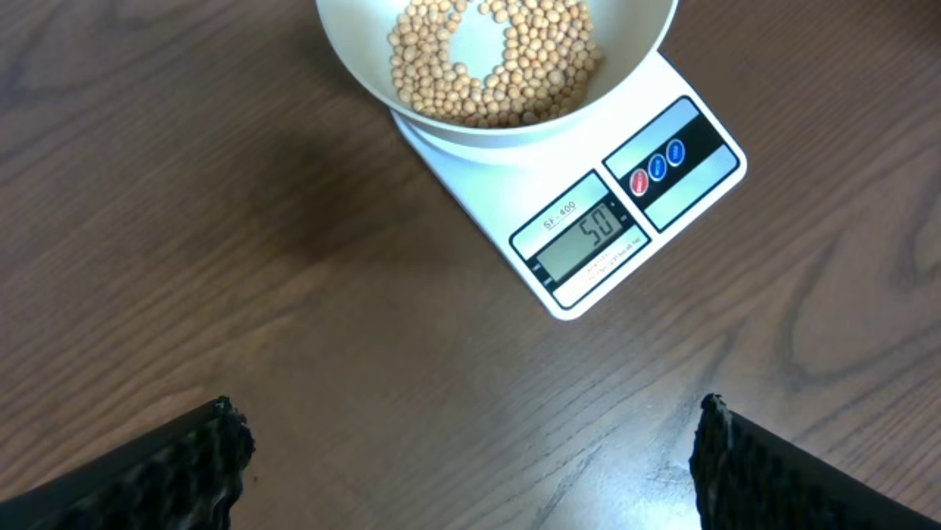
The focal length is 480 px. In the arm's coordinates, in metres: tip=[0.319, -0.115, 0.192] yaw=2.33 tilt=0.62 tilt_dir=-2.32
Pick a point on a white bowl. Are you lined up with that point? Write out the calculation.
White bowl: pixel (363, 50)
Spot straight below the gripper: (487, 372)
Offset right in the image ≈ -0.064 m
Offset up in the image ≈ 0.165 m
Image right, in the arm's axes = (cos(yaw), sin(yaw)) = (cos(2.33), sin(2.33)) = (-0.688, 0.725)
Image up, in the arm's axes = (-sin(yaw), cos(yaw)) = (-0.725, -0.688)
Move = offset right × image right + offset up × image up = -0.064 × (-0.688, 0.725) + 0.165 × (-0.725, -0.688) = (-0.076, -0.160) m
Target = tip + move = (0.319, -0.115) + (-0.076, -0.160) = (0.243, -0.275) m
Length of the move = √((-0.076)² + (-0.160)²) = 0.177 m
Lined up (within 0.02 m)? 0.177 ≥ 0.02, so no
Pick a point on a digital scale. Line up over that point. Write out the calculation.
Digital scale: pixel (580, 199)
Spot straight below the gripper: (487, 372)
Offset right in the image ≈ 0.055 m
Offset up in the image ≈ 0.103 m
Image right, in the arm's axes = (cos(yaw), sin(yaw)) = (cos(2.33), sin(2.33)) = (-0.688, 0.725)
Image up, in the arm's axes = (-sin(yaw), cos(yaw)) = (-0.725, -0.688)
Move = offset right × image right + offset up × image up = 0.055 × (-0.688, 0.725) + 0.103 × (-0.725, -0.688) = (-0.113, -0.031) m
Target = tip + move = (0.319, -0.115) + (-0.113, -0.031) = (0.206, -0.146) m
Length of the move = √((-0.113)² + (-0.031)²) = 0.117 m
Lined up before the move (within 0.02 m)? 0.117 ≥ 0.02, so no
